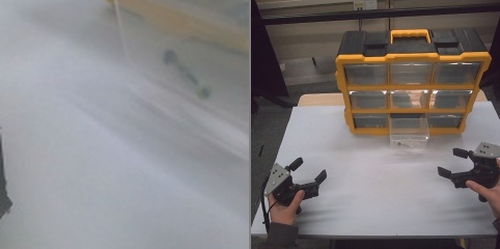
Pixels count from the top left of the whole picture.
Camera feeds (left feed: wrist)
**Question:** At what distance from the camera does pixel (x=34, y=219) appear? No need to be exact.
**Answer:** approx. 22 centimetres

**Question:** Is pixel (x=158, y=163) more than 40 centimetres from where the picture was taken? Return a boolean.
**Answer:** false

**Question:** For the single screw at (x=187, y=72) and the drawer at (x=228, y=25), which is farther from the camera?
**Answer:** the single screw

**Question:** What's the distance to pixel (x=180, y=56) from the camera position? No need to be exact.
**Answer:** approx. 23 centimetres

